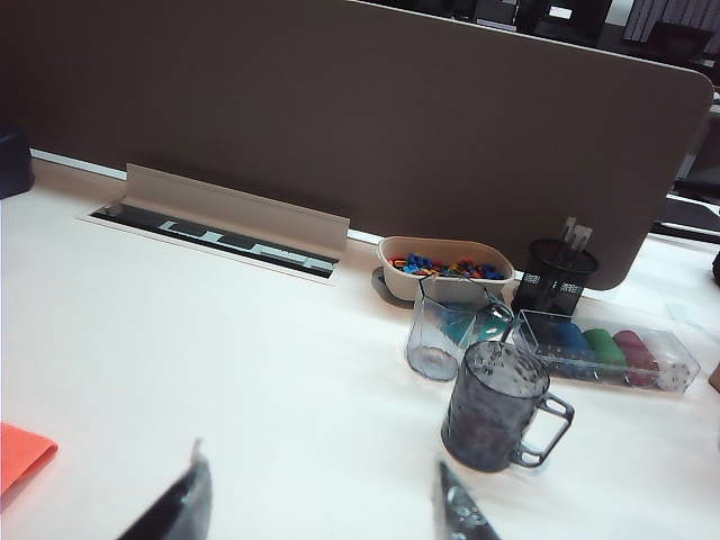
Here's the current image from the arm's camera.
My fingers vs the cloth at <23, 456>: how far apart, left to right?
25.7 cm left

How much left-right adjustment before the fingers are lined up with the dark mug at <495, 408>?
11.5 cm right

After going 30 cm forward, am I still short of the cloth at <23, 456>?
No

How far must the end effector move forward until its tips are level with the dark mug at <495, 408>?
Roughly 25.2 cm

